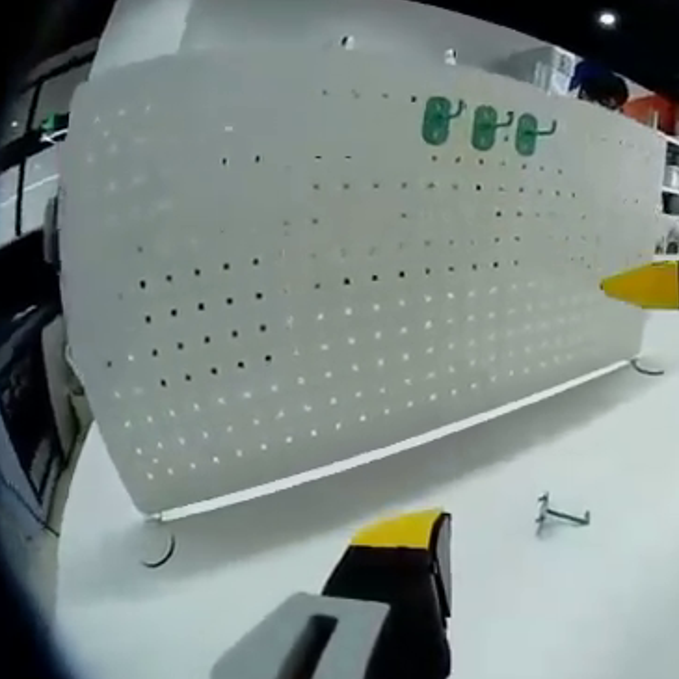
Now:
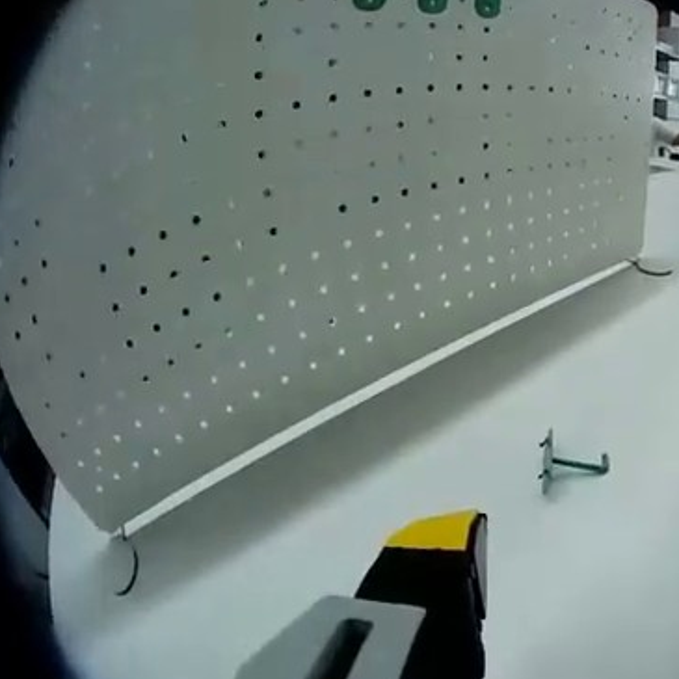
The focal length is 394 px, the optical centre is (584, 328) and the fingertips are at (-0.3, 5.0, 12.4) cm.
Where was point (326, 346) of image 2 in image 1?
[347, 388]
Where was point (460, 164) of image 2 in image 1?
[486, 270]
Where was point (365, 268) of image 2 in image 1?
[387, 330]
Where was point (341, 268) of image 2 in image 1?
[367, 327]
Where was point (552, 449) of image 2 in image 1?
[547, 503]
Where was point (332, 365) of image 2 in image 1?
[351, 403]
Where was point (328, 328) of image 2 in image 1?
[351, 372]
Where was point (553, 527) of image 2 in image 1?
[543, 565]
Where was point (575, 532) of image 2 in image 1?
[561, 564]
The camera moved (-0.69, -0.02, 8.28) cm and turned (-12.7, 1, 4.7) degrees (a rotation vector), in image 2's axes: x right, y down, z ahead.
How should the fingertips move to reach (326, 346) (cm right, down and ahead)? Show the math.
Same point in image 1: (347, 388)
Lens distortion: too large to triangulate
Depth by eye ≈ 24.5 cm
Right of the camera ≈ -19.0 cm
Down from the camera ≈ 1.3 cm
From the fingertips = (right, down, depth) − fingertips = (-19.0, 1.3, 24.5) − (-0.3, 5.0, 12.4) = (-18.7, -3.7, 12.1) cm
Is that point where the fingertips would close? no
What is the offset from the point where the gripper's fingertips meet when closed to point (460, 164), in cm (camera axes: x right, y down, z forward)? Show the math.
Same point in image 1: (486, 270)
Lens distortion: too large to triangulate
Depth by eye ≈ 28.3 cm
Right of the camera ≈ -9.9 cm
Down from the camera ≈ -13.1 cm
From the fingertips = (right, down, depth) − fingertips = (-9.9, -13.1, 28.3) − (-0.3, 5.0, 12.4) = (-9.6, -18.1, 15.9) cm
Is that point where the fingertips would close? no
